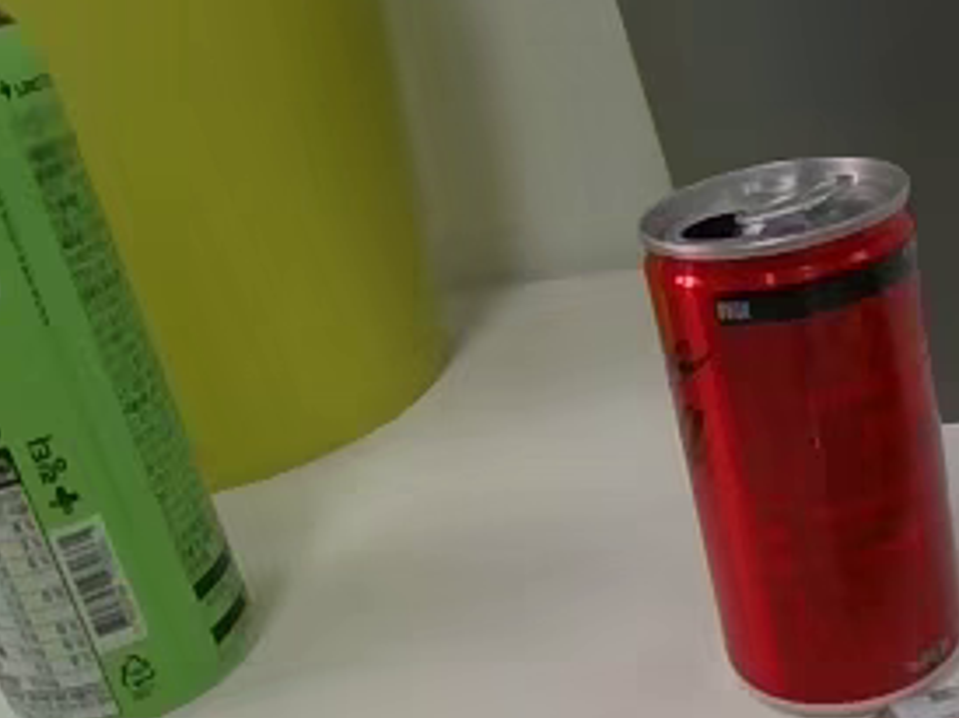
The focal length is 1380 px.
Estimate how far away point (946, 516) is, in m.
0.286
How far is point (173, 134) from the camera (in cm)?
40.0
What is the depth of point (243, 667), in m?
0.349
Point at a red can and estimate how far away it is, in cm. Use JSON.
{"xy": [796, 341], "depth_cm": 24.9}
